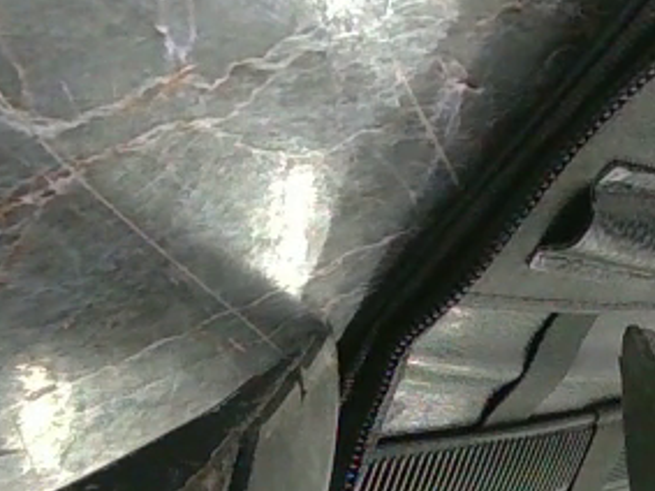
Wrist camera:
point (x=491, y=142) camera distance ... 142 millimetres
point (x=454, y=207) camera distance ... 148 millimetres
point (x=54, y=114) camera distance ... 98 millimetres
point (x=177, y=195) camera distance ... 114 millimetres
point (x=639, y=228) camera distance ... 161 millimetres
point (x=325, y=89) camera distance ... 115 millimetres
